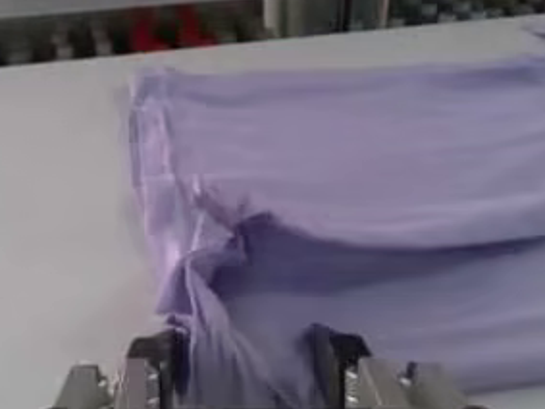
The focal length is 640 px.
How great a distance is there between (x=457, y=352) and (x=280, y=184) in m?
0.112

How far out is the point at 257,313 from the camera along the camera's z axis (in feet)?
0.856

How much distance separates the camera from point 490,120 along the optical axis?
0.392m

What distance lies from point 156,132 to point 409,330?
180mm

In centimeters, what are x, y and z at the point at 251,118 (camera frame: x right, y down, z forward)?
(-1.4, -5.1, 38.0)

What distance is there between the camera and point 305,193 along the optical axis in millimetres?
311

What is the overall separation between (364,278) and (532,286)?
72mm

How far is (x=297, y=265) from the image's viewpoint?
0.907 ft

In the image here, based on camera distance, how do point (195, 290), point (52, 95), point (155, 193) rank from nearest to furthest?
1. point (195, 290)
2. point (155, 193)
3. point (52, 95)

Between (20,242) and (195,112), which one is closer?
(20,242)

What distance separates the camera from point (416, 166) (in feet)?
1.108

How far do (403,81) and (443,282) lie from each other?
18.8 centimetres

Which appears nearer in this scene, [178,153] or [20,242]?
[20,242]

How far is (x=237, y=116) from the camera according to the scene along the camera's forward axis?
0.382 metres

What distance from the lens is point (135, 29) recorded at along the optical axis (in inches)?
43.09

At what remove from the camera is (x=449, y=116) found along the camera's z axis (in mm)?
394

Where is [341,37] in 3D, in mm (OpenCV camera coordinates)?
(54, -133, 515)

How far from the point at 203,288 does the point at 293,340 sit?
0.136ft

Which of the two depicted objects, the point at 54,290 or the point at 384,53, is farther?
the point at 384,53

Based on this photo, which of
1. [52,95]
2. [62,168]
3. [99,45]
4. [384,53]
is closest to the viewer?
[62,168]

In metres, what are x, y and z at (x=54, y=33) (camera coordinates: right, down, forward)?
(-0.402, -0.314, 1.132)

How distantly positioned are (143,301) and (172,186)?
0.064 meters

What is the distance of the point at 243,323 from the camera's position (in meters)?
0.257
